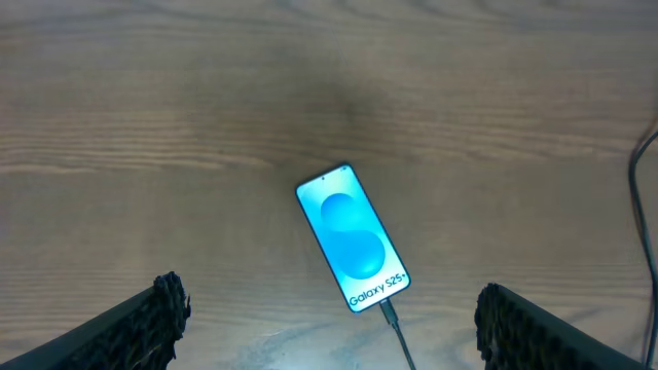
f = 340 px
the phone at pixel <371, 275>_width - 7.4 cm
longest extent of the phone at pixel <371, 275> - 15.7 cm
